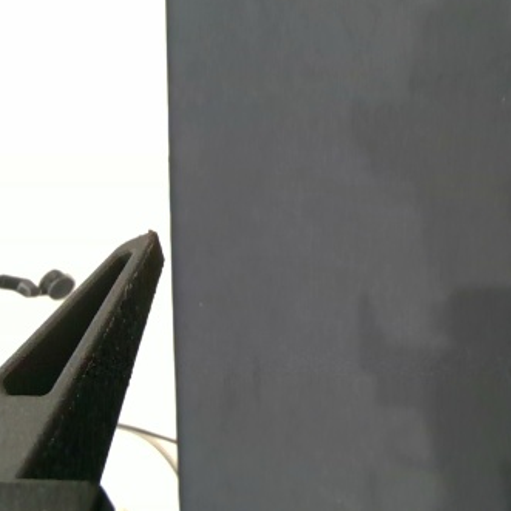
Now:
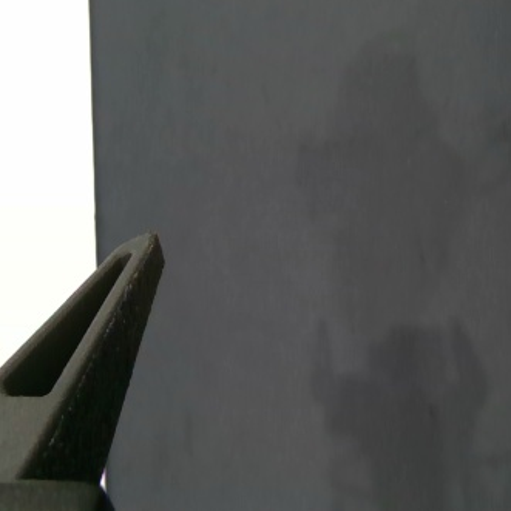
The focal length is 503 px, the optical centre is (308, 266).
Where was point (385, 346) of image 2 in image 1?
[465, 302]
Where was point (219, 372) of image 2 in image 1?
[289, 321]
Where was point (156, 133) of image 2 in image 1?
[230, 72]
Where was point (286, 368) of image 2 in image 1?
[358, 320]
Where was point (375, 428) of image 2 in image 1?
[450, 387]
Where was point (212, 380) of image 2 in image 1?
[281, 328]
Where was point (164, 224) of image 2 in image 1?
[236, 169]
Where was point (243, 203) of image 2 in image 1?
[318, 146]
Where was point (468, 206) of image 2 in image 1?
out of view
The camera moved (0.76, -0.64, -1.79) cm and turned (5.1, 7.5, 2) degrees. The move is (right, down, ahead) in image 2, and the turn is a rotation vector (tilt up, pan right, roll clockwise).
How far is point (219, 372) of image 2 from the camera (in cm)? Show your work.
In image 1: (289, 321)
Lens distortion: small
Without the rotation = (289, 321) rotated by (-5.1, -7.5, -2) degrees = (224, 370)
Disparity in x = 224 - 219 = 5 px, too small to triangulate
Depth ≈ 42.0 cm
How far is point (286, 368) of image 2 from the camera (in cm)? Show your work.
In image 1: (358, 320)
Lens distortion: small
Without the rotation = (358, 320) rotated by (-5.1, -7.5, -2) degrees = (295, 365)
Disparity in x = 295 - 286 = 9 px, too small to triangulate
Depth ≈ 40.9 cm
